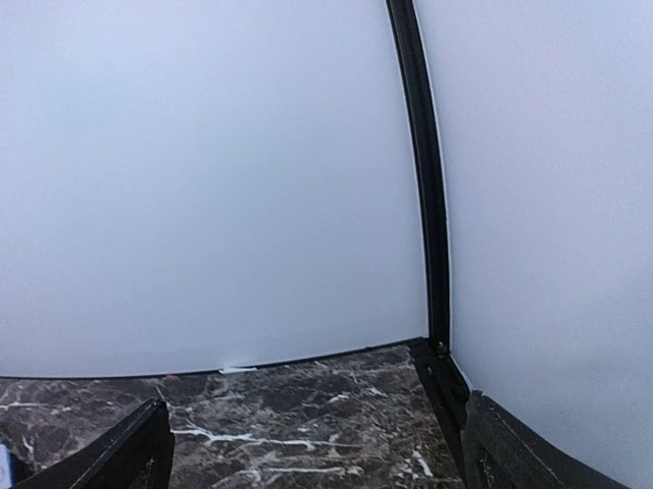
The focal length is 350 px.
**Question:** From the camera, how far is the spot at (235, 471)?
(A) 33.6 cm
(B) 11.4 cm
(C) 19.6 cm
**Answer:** (A) 33.6 cm

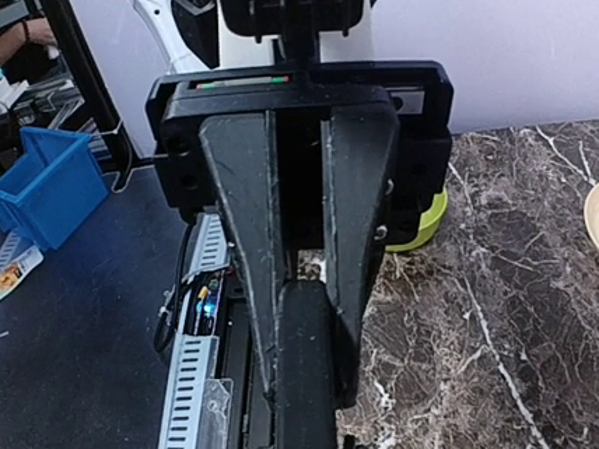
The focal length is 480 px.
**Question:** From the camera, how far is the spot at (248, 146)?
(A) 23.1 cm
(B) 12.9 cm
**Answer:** (B) 12.9 cm

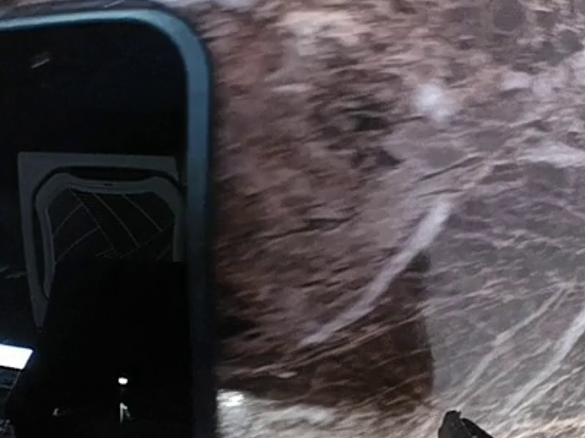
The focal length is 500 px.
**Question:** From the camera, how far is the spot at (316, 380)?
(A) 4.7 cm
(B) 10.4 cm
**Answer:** (B) 10.4 cm

